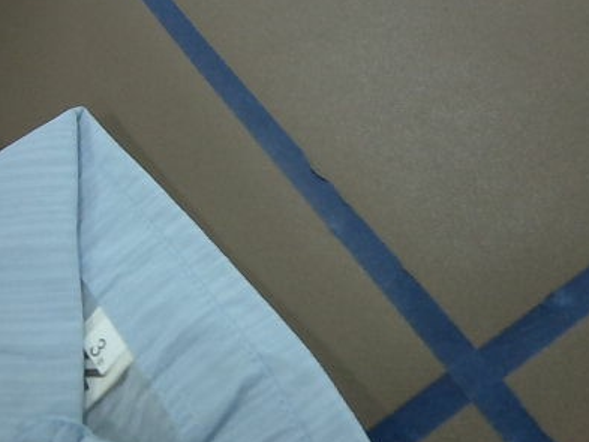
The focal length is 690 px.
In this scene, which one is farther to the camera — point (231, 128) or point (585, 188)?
point (231, 128)

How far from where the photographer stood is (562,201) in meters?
0.200

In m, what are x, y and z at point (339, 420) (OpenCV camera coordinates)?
(0.012, 0.052, 0.182)

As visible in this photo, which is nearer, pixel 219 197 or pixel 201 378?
pixel 201 378

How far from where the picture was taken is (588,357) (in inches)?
6.99

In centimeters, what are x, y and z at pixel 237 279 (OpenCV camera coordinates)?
(-1.8, 1.8, 21.4)

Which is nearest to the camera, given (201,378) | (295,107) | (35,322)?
(201,378)

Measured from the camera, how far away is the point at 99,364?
0.696 feet

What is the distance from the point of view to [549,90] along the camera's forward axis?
220 mm

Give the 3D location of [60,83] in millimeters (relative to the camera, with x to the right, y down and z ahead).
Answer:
(-98, -58, 288)

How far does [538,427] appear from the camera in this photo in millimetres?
174

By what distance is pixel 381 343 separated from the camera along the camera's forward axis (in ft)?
0.643

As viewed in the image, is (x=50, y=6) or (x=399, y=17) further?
(x=50, y=6)

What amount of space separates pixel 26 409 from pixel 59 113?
12.3 cm

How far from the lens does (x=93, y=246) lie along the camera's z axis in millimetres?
235

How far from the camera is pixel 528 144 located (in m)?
0.213

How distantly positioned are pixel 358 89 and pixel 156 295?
9.9cm

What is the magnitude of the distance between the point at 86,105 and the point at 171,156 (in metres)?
0.052

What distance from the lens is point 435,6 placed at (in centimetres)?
25.0

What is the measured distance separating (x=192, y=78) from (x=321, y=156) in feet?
0.226

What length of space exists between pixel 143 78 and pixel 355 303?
13.4cm

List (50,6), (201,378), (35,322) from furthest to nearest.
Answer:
(50,6), (35,322), (201,378)

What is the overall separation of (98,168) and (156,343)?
7.6 cm
